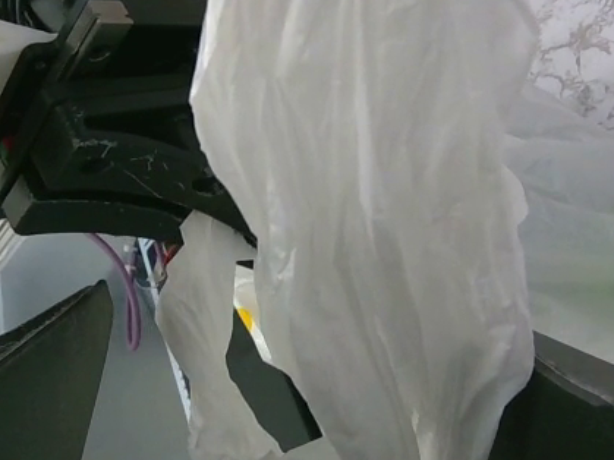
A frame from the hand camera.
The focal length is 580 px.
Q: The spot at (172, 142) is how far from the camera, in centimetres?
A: about 15.3 centimetres
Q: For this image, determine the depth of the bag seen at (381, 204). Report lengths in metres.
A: about 0.089 metres
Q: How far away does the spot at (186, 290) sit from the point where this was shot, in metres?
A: about 0.160 metres
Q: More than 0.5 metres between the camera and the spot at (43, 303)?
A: yes
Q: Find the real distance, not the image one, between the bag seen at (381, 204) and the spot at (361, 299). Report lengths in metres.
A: about 0.016 metres
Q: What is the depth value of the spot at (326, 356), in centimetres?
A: about 9.5 centimetres
